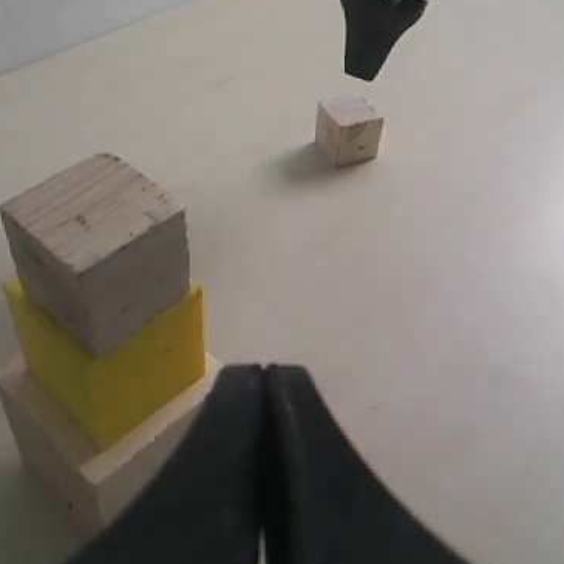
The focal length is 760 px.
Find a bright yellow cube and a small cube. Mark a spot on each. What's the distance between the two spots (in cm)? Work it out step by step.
Bright yellow cube: pixel (108, 393), depth ≈ 31.1 cm
Small cube: pixel (99, 246), depth ≈ 26.7 cm
Difference in the image plane ≈ 6.2 cm
Depth difference = 31.1 − 26.7 = 4.4 cm
Total distance = √(difference in the image plane² + depth difference²) = √(6.2² + 4.4²) = 7.6 cm
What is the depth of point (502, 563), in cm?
38.1
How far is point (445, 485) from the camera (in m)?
0.411
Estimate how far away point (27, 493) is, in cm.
40.4
